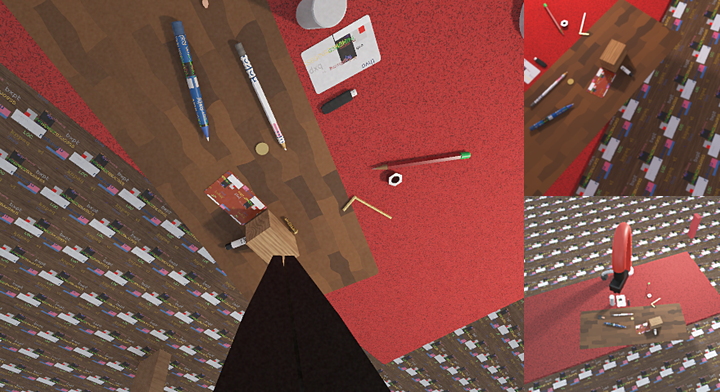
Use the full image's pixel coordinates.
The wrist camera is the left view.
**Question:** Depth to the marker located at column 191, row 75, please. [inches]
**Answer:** 13.1in

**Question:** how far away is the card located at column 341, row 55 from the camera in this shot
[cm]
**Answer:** 34.2cm

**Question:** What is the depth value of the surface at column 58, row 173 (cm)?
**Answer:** 119.5cm

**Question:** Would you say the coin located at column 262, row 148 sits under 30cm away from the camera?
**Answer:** No

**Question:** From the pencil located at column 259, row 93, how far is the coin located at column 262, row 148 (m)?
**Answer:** 0.076m

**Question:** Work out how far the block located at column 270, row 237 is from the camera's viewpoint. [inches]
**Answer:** 16.4in

